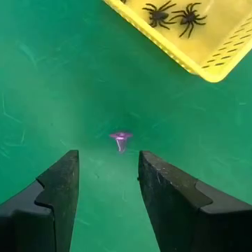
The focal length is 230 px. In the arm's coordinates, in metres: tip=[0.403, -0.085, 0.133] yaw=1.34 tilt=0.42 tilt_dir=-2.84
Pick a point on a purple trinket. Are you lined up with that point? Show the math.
Purple trinket: pixel (120, 138)
Where the gripper would land: (132, 142)
Offset right in the image ≈ -0.012 m
Offset up in the image ≈ 0.003 m
Image right, in the arm's axes = (cos(yaw), sin(yaw)) = (cos(1.34), sin(1.34)) = (0.229, 0.973)
Image up, in the arm's axes = (-sin(yaw), cos(yaw)) = (-0.973, 0.229)
Move = offset right * image right + offset up * image up = -0.012 * (0.229, 0.973) + 0.003 * (-0.973, 0.229) = (-0.006, -0.011) m
New position = tip + move = (0.403, -0.085) + (-0.006, -0.011) = (0.397, -0.096) m
Distance to move = sqrt((-0.006)^2 + (-0.011)^2) = 0.013 m
Lined up (within 0.02 m)? 0.013 < 0.02, so yes
